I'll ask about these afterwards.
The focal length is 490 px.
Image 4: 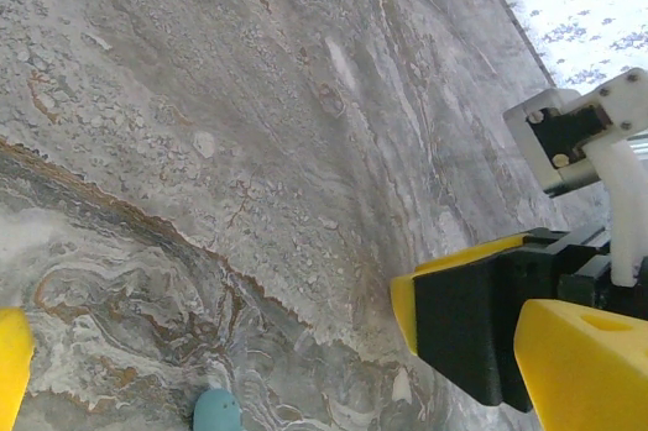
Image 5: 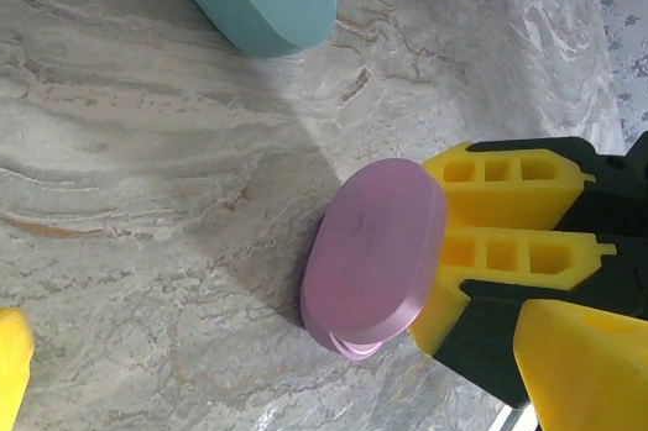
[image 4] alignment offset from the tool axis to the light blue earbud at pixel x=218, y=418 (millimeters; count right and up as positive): (-16, -75)
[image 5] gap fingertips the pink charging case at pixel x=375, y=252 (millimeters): 61
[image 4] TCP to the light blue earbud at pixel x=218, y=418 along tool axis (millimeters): 35
